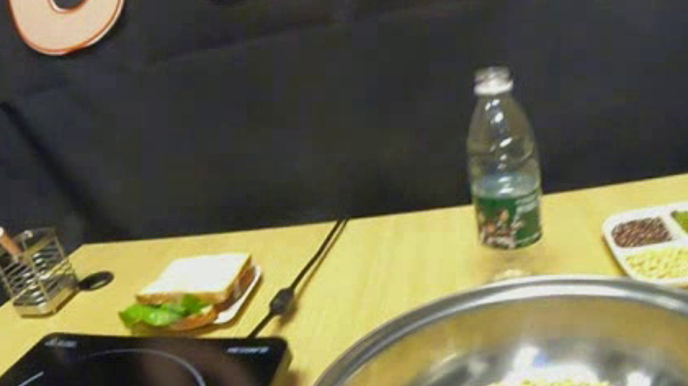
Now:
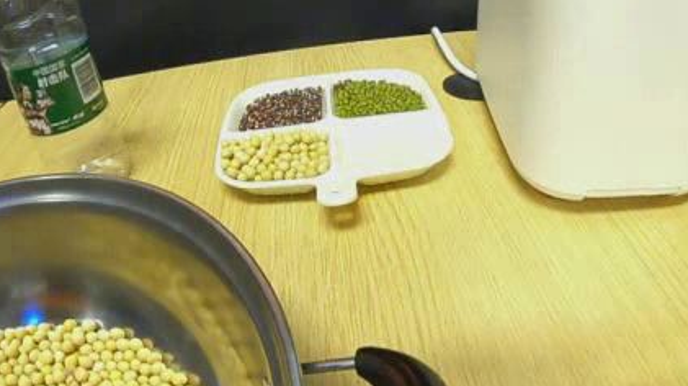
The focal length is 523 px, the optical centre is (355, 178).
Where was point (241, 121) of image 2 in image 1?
[617, 242]
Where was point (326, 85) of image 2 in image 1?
[663, 215]
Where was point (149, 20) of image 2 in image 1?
hidden
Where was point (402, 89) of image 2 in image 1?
out of view
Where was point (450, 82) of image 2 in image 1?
out of view
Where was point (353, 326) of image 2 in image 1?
out of view
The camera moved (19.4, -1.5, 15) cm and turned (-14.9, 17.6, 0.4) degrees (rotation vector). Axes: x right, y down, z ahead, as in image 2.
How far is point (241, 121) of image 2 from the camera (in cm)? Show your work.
Same point in image 1: (617, 242)
Lens distortion: too large to triangulate
Estimated depth ≈ 38.7 cm
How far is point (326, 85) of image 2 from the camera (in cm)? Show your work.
Same point in image 1: (663, 215)
Lens distortion: too large to triangulate
Estimated depth ≈ 41.5 cm
